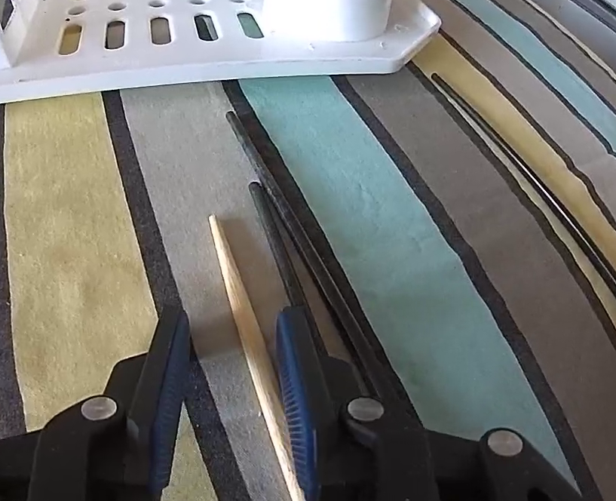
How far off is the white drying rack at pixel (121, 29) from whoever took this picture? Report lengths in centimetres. Estimated at 20.2cm.
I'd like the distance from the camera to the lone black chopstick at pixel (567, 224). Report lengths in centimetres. 18.8cm or so.
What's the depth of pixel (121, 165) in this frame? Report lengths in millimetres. It's 158mm away.
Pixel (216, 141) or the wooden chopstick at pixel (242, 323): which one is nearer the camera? Going with the wooden chopstick at pixel (242, 323).
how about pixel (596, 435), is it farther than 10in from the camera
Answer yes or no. No
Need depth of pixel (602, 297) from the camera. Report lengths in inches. Looks like 6.7in.
